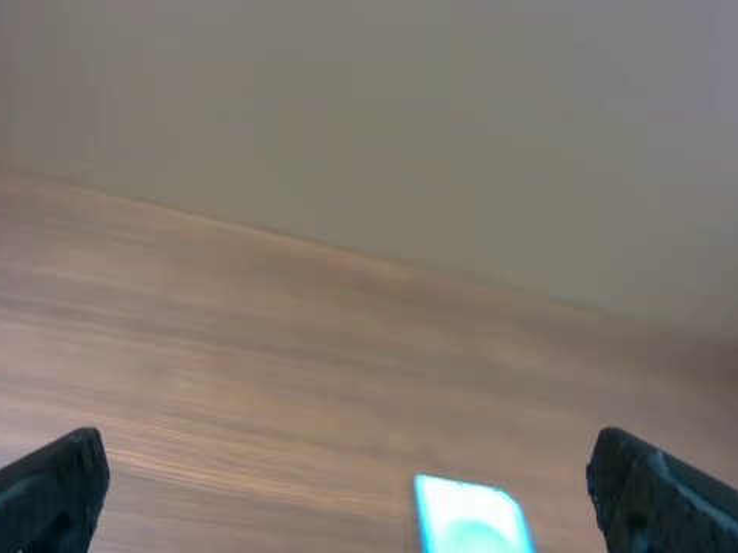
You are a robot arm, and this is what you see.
Is there a plain beige wall in this image? Yes or no?
yes
From this vantage point, how far off is the spot at [306, 135]?
about 57.9 cm
Any wooden table in view? Yes or no?
yes
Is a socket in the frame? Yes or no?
no
Give an estimate of the distance between the spot at [660, 125] and the spot at [311, 493].
about 56.6 cm
